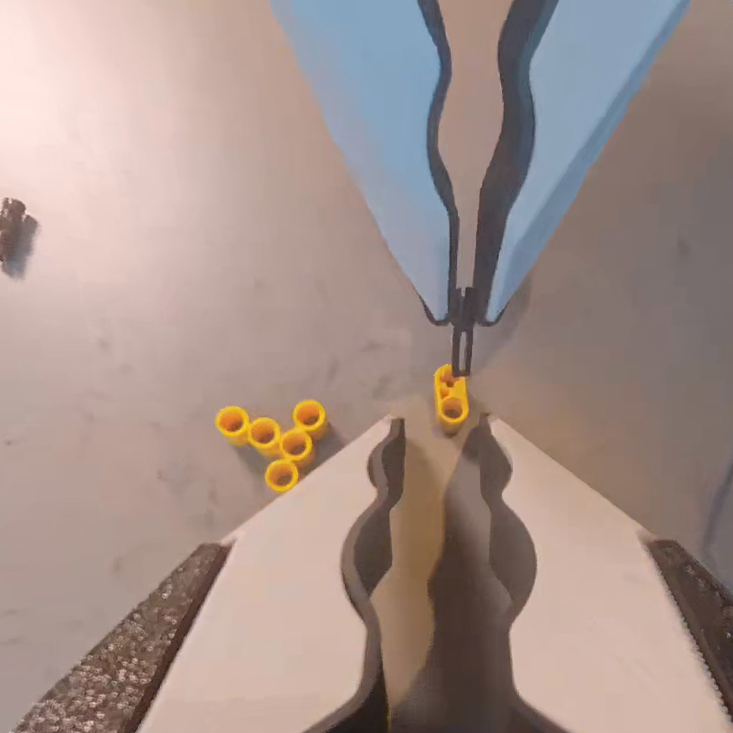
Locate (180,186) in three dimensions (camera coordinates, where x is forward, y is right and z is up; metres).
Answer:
(0.190, -0.048, 0.046)

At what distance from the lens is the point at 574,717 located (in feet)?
0.197

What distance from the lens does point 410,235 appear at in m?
0.122

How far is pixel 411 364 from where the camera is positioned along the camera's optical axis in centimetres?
16.4

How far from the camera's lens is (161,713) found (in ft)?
0.221

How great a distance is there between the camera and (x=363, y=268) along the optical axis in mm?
177

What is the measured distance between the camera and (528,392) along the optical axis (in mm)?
158

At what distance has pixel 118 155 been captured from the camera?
19.5cm

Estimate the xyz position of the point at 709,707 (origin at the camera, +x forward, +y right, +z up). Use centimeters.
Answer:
(5.9, 4.0, -3.9)

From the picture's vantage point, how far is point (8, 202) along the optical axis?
0.183 metres

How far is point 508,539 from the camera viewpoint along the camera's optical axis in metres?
0.100
